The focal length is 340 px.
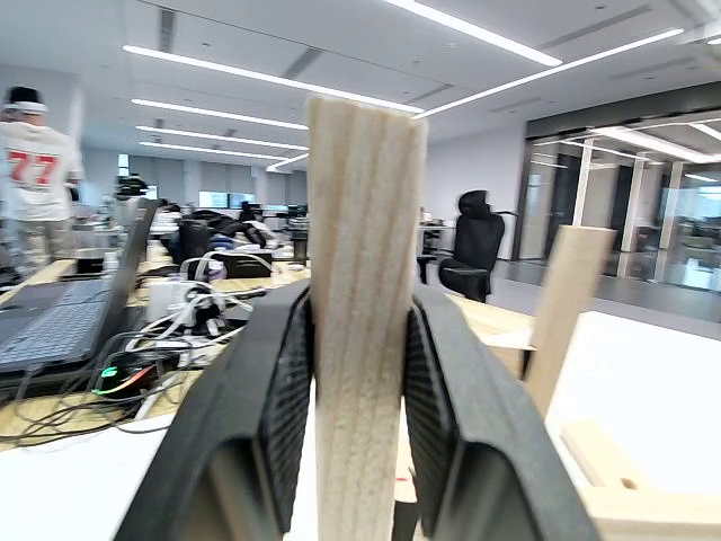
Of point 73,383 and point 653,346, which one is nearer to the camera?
point 73,383

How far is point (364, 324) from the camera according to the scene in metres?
0.078

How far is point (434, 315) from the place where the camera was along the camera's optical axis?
7.5cm

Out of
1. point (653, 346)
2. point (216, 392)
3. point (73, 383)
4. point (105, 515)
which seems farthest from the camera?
point (653, 346)

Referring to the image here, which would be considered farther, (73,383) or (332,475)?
(73,383)

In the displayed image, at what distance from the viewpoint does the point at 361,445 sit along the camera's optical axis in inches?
3.48

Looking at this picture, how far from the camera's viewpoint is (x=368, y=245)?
0.243 feet

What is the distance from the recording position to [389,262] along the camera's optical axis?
7.5cm

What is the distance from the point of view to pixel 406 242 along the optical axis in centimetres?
7.4

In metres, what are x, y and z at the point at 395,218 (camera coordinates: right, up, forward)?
(0.008, 0.014, 0.073)

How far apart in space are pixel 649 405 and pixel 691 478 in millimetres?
147

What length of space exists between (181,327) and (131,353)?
0.381 feet

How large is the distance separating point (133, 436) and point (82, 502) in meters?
0.088

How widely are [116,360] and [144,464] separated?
0.637 feet

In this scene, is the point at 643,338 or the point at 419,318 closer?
the point at 419,318

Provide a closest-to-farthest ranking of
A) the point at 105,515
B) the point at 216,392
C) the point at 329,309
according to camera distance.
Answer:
1. the point at 216,392
2. the point at 329,309
3. the point at 105,515

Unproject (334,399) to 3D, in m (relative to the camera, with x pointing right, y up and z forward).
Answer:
(-0.006, -0.029, 0.084)

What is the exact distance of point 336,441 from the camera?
0.088 metres

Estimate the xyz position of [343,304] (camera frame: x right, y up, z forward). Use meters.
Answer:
(-0.004, -0.005, 0.077)

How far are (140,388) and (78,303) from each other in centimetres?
38.3

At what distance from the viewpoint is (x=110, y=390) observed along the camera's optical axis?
415 mm

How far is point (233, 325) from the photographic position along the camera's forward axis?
0.661m

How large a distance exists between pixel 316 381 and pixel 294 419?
16 millimetres
